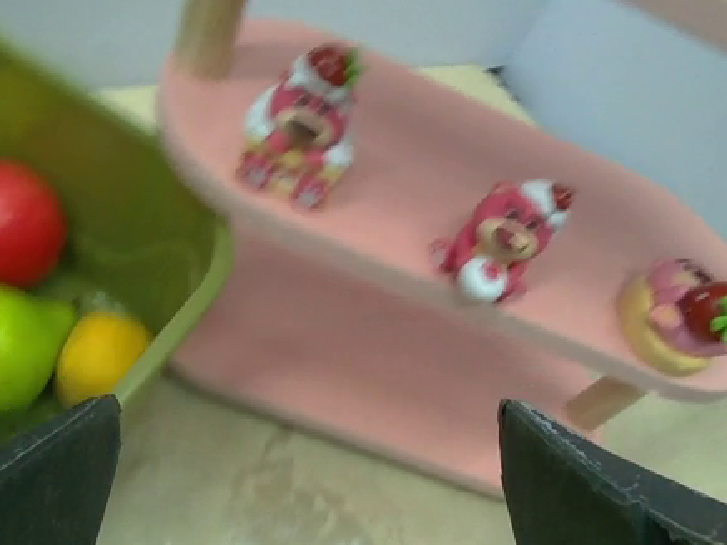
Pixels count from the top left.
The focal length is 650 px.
viewer distance to the pink bear at [295, 123] (mm) ... 289
the strawberry donut toy at [691, 316] distance to camera (mm) ... 322
foreground pick, point [589, 83] vs point [130, 188] ... point [130, 188]
distance from the pink bear at [295, 123] to the strawberry donut toy at [691, 316] (mm) ... 213
deeper of point [614, 476] and point [331, 240] ... point [331, 240]
3D distance between point [589, 83] and point [143, 451] (mm) ... 728
